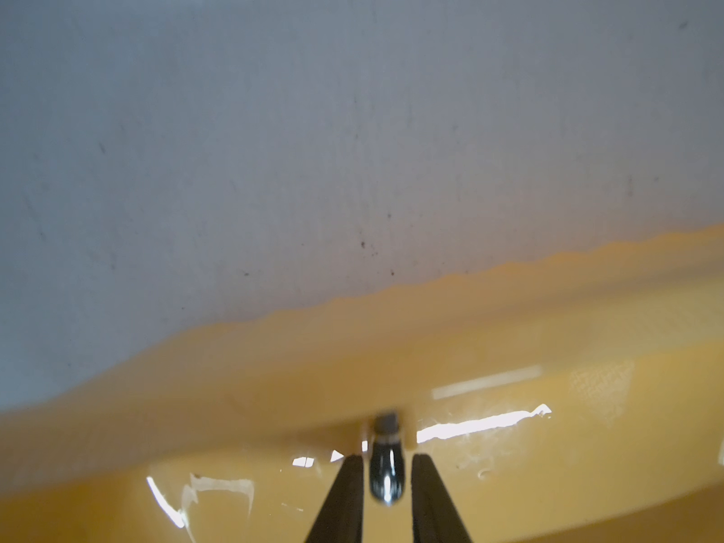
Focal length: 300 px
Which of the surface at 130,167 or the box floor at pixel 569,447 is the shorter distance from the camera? the surface at 130,167
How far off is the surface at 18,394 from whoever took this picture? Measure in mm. 88 mm
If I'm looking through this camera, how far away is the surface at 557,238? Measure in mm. 98 mm
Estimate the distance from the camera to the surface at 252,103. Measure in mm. 83 mm
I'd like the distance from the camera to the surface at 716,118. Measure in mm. 96 mm
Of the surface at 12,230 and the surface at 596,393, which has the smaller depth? the surface at 12,230
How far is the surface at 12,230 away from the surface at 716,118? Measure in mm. 207 mm
